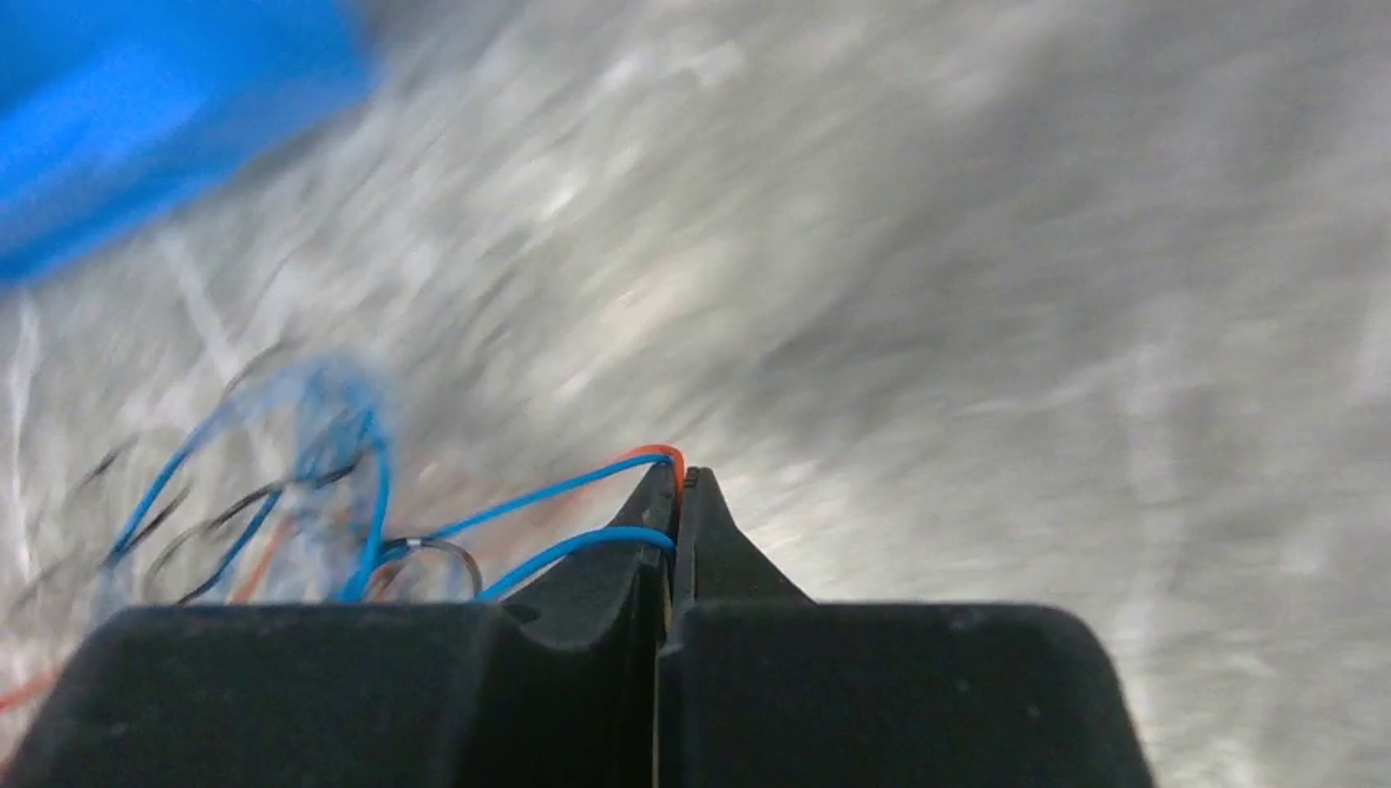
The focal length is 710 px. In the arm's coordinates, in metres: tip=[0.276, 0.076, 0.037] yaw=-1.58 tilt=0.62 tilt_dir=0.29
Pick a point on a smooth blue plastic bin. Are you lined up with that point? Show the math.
Smooth blue plastic bin: pixel (156, 89)
Where the gripper would land if lowered straight down: (711, 431)
Gap right in the picture: about -0.082 m
Gap up in the picture: about 0.075 m
Picture right, in the arm's axes = (cos(yaw), sin(yaw)) = (cos(-1.58), sin(-1.58)) = (-0.009, -1.000)
Picture up, in the arm's axes = (-sin(yaw), cos(yaw)) = (1.000, -0.009)
Move = gap right * picture right + gap up * picture up = -0.082 * (-0.009, -1.000) + 0.075 * (1.000, -0.009) = (0.076, 0.081) m
Goal = tip + move = (0.276, 0.076) + (0.076, 0.081) = (0.352, 0.157) m
Length of the move = sqrt(0.076^2 + 0.081^2) = 0.111 m
Lined up (within 0.02 m)? 0.111 >= 0.02, so no
